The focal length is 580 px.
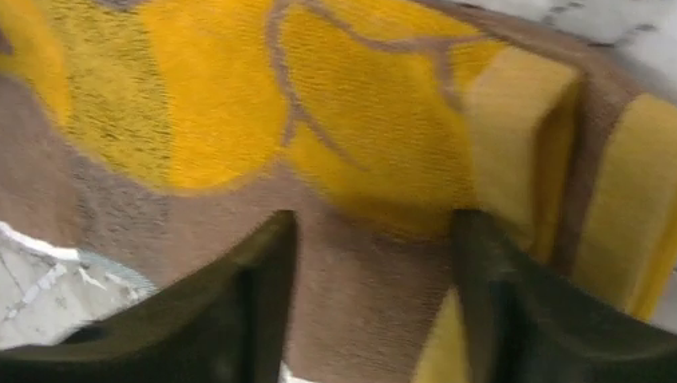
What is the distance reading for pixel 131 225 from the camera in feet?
0.76

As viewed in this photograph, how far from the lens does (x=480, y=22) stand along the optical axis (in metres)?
0.12

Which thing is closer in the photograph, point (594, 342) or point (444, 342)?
point (594, 342)

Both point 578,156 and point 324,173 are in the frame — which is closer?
point 578,156

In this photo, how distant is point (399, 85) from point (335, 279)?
69mm

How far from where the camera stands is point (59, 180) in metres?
0.24

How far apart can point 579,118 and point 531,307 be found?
56 millimetres

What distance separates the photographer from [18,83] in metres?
0.23

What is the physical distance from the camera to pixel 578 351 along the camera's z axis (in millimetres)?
59

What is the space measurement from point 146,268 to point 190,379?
170mm

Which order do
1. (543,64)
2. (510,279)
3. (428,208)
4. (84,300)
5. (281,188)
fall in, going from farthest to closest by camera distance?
(84,300) > (281,188) > (428,208) > (543,64) > (510,279)

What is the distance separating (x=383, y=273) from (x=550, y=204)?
6.0cm

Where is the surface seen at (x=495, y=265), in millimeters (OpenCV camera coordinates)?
(28, 13, 102)

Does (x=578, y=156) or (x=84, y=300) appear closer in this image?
(x=578, y=156)

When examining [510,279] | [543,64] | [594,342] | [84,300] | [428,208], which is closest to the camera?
[594,342]

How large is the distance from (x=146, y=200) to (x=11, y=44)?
0.249ft

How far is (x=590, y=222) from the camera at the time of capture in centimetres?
12.6

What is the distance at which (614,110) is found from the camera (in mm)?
114

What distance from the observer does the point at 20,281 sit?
0.33 metres

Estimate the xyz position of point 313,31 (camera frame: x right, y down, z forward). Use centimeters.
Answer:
(-0.6, -4.2, 15.2)

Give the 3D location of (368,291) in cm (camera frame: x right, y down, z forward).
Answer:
(1.0, 3.0, 17.9)

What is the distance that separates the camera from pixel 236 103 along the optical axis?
0.18 meters

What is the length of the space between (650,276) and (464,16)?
0.07 meters
